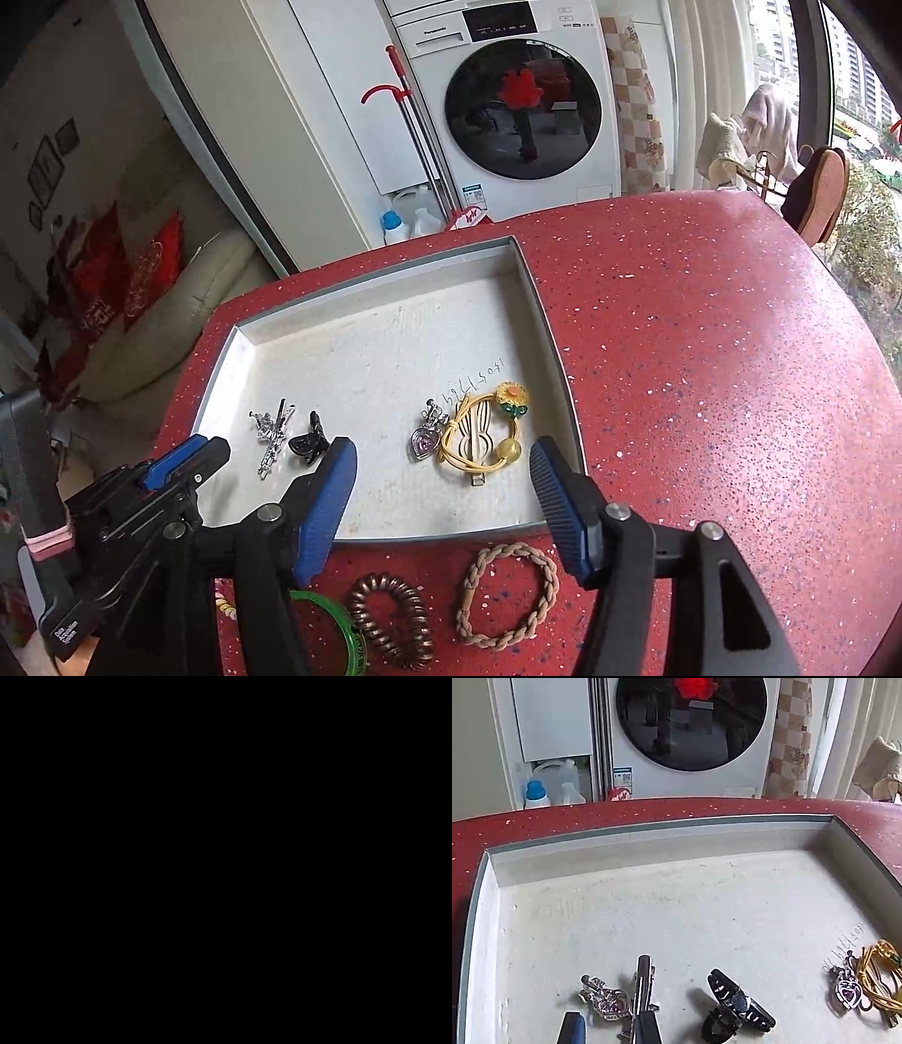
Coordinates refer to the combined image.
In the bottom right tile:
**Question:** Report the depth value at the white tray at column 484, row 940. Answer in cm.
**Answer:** 17.9 cm from the camera.

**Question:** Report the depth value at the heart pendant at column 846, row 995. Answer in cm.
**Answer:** 18.7 cm from the camera.

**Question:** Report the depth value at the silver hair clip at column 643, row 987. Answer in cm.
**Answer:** 17.2 cm from the camera.

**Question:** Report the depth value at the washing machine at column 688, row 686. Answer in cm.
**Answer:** 103.6 cm from the camera.

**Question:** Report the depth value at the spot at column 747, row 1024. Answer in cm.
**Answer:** 17.1 cm from the camera.

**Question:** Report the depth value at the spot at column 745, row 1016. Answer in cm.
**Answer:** 16.3 cm from the camera.

